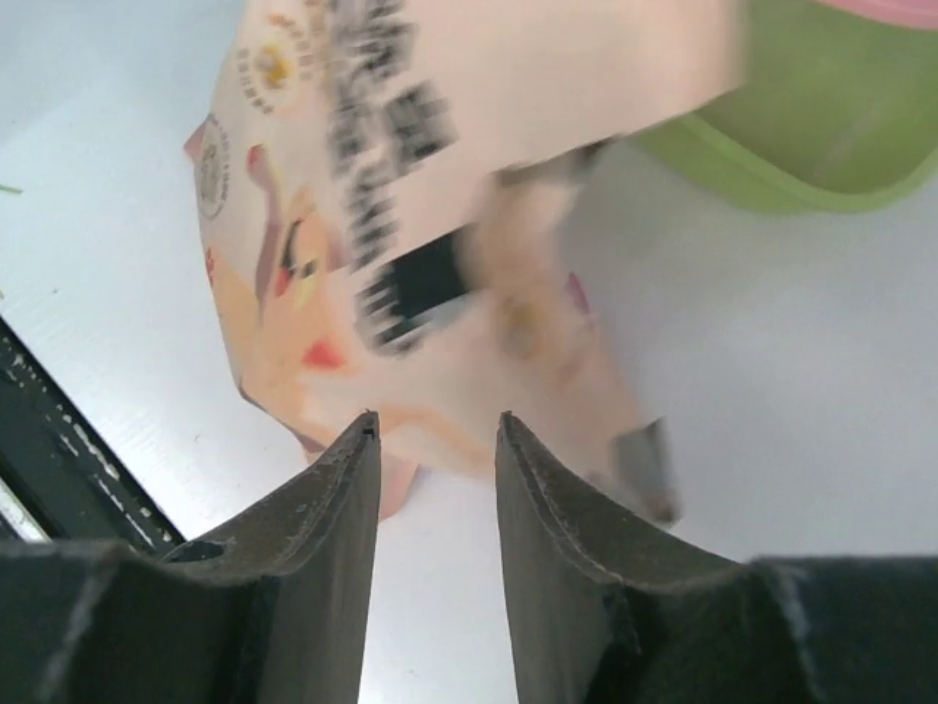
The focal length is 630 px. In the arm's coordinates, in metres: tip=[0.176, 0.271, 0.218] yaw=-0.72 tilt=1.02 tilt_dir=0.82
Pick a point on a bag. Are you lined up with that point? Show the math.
Bag: at (406, 128)
Spot straight below the gripper: (423, 429)
Error right in the image ≈ -0.008 m
Error up in the image ≈ 0.086 m
Image right, in the arm's axes = (cos(yaw), sin(yaw)) = (cos(-0.72), sin(-0.72)) = (0.752, -0.659)
Image up, in the arm's axes = (-sin(yaw), cos(yaw)) = (0.659, 0.752)
Move = error right × image right + error up × image up = -0.008 × (0.752, -0.659) + 0.086 × (0.659, 0.752) = (0.051, 0.070) m
Target = tip + move = (0.176, 0.271) + (0.051, 0.070) = (0.227, 0.341) m
Distance to move = √(0.051² + 0.070²) = 0.087 m
Lined up (within 0.02 m)? 0.087 ≥ 0.02, so no
